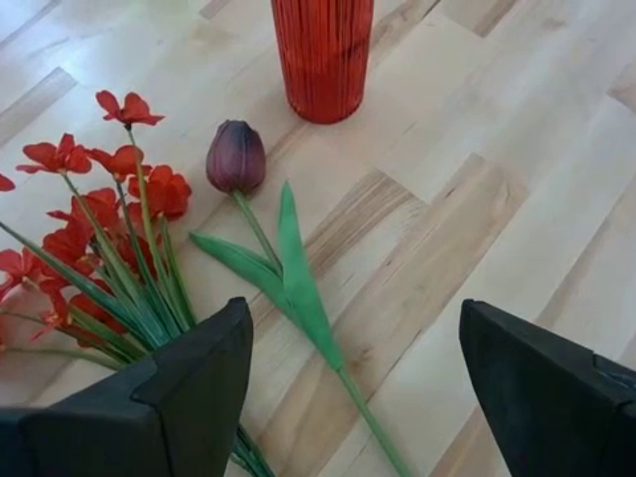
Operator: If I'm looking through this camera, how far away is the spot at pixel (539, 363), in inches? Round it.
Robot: 3 in
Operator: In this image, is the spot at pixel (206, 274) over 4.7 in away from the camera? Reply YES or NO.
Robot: YES
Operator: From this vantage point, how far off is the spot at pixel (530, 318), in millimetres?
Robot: 240 mm
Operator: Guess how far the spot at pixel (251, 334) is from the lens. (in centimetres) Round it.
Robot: 10 cm
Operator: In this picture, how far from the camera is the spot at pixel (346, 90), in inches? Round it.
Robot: 10 in
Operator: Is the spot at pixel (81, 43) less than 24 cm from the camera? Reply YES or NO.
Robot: NO
